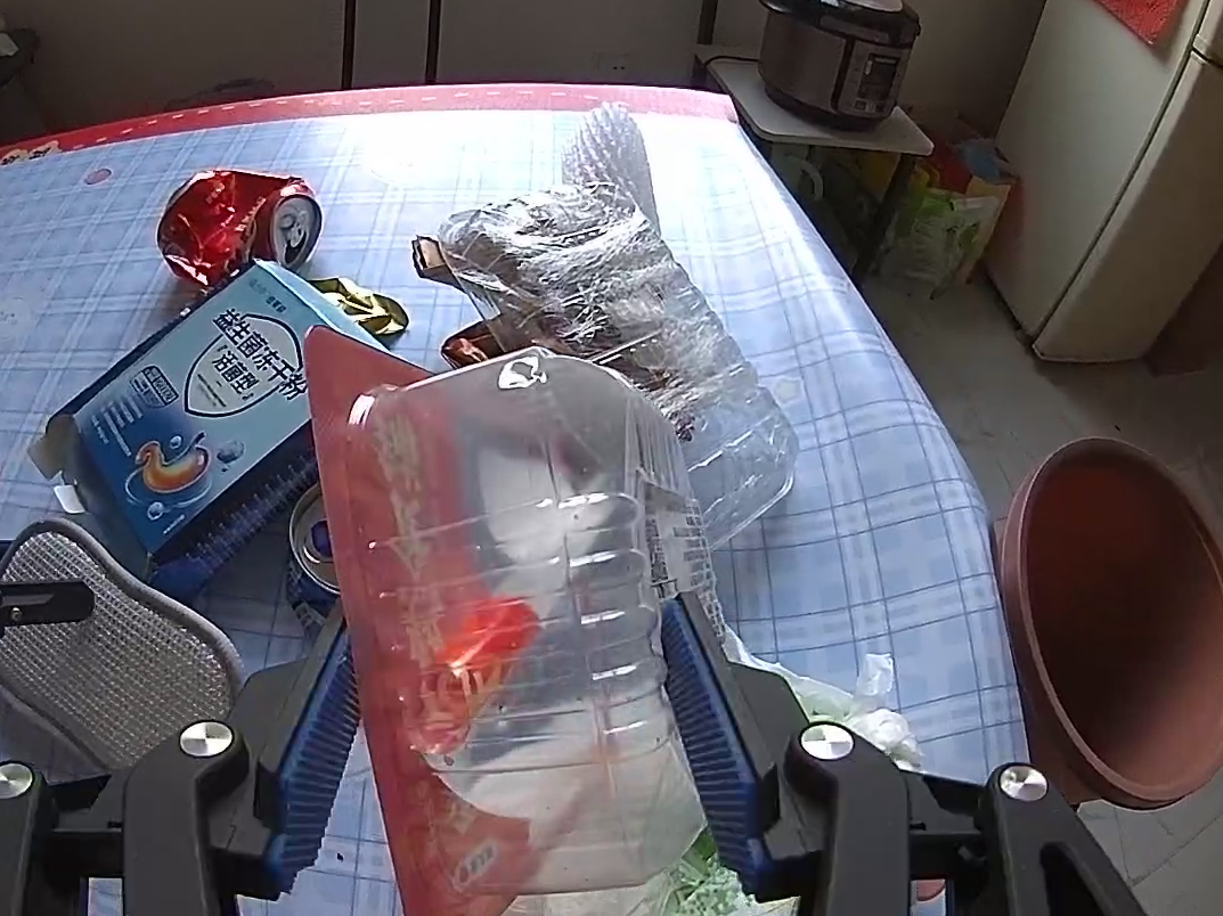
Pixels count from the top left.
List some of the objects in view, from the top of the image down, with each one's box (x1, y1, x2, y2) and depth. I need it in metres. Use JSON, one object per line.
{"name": "crushed red can", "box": [157, 170, 321, 288], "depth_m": 0.414}
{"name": "white plastic bag", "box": [879, 188, 1005, 294], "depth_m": 1.306}
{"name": "blue cardboard box", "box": [30, 262, 373, 598], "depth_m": 0.298}
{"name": "blue can", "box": [285, 486, 340, 633], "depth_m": 0.282}

